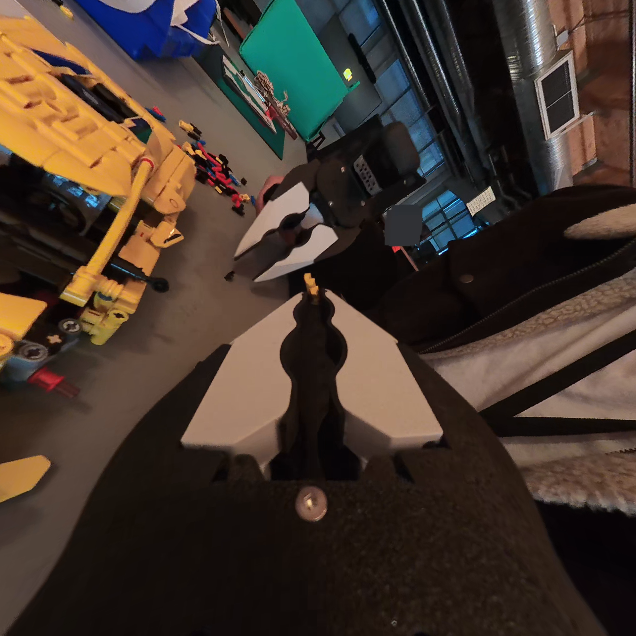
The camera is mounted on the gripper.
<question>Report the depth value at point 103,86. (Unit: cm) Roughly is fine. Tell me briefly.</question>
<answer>Looks like 17 cm.</answer>
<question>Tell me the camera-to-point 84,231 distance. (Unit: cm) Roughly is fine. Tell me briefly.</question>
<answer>13 cm or so.</answer>
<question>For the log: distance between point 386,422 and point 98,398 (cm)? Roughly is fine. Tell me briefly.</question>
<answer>Straight line: 13 cm.</answer>
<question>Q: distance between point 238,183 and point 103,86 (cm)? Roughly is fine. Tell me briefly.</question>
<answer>The distance is about 21 cm.</answer>
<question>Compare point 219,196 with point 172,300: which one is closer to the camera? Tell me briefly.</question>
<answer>Looks like point 172,300.</answer>
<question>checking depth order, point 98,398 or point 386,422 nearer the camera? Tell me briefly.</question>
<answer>Point 386,422 is the nearer one.</answer>
